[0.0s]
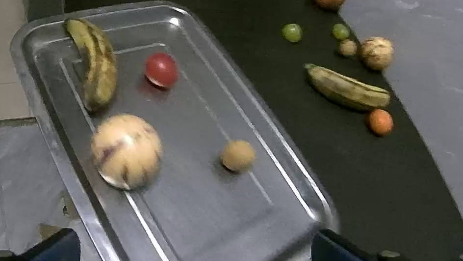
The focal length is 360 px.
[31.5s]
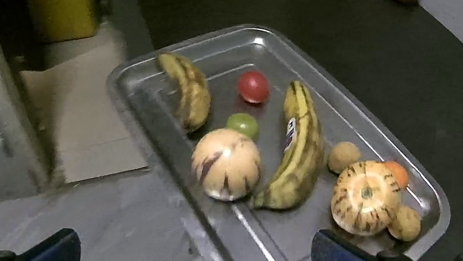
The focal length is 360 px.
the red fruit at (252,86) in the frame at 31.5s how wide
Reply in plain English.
My estimate is 1.2 in.

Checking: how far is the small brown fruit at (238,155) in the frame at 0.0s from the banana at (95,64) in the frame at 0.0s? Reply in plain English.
About 5.6 in, straight-line.

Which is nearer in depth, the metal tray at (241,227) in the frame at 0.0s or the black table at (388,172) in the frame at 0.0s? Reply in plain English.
That's the metal tray.

